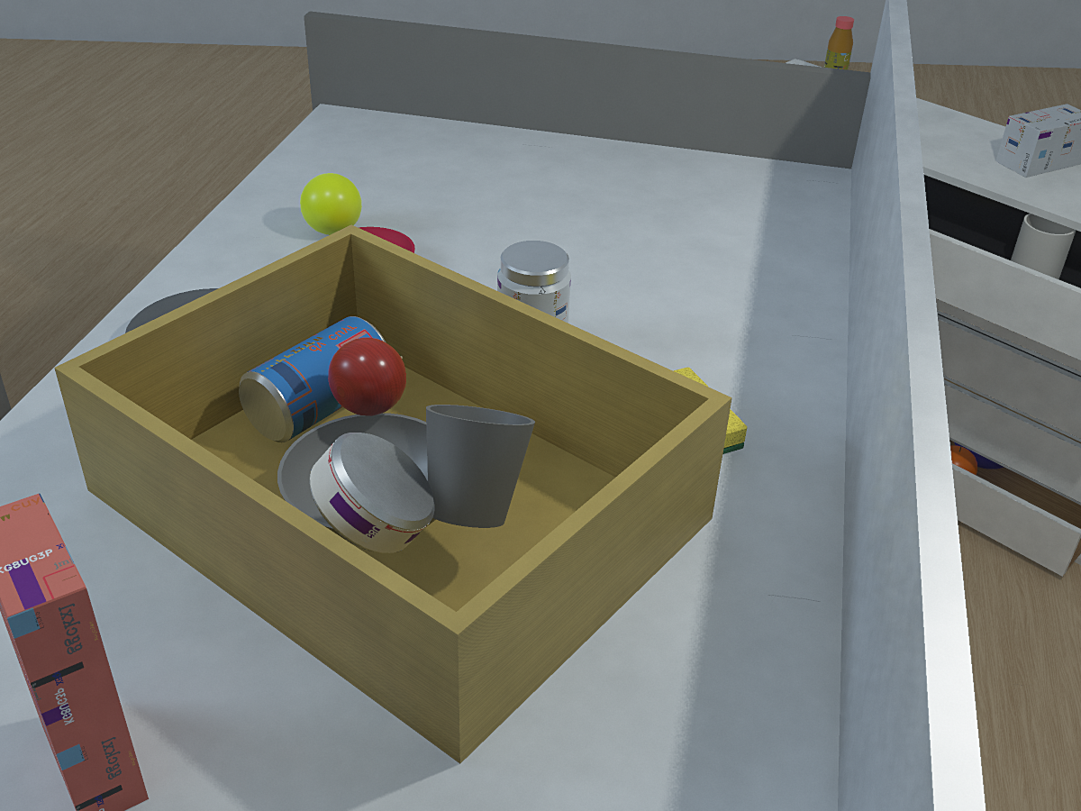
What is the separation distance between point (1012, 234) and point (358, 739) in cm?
149.3

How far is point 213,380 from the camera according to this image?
0.955 metres

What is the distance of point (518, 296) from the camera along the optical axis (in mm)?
1022

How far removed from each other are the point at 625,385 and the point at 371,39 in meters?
0.810

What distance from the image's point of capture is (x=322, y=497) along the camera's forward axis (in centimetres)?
75.0

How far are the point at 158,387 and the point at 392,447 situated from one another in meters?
0.232

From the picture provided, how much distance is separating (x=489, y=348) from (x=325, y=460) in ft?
0.807

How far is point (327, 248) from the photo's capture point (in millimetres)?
1001

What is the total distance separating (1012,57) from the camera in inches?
148.91

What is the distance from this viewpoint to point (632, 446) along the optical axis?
0.910 meters

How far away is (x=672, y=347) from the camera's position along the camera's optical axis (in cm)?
110.3

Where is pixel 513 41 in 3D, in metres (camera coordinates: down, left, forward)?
(-0.461, 0.034, 1.444)

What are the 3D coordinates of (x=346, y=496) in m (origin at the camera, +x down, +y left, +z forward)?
(0.059, 0.126, 0.740)

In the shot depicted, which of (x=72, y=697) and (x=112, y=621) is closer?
(x=72, y=697)

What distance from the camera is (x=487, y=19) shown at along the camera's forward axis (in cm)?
369.2

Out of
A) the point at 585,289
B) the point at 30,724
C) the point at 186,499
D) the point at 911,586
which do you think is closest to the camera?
the point at 911,586
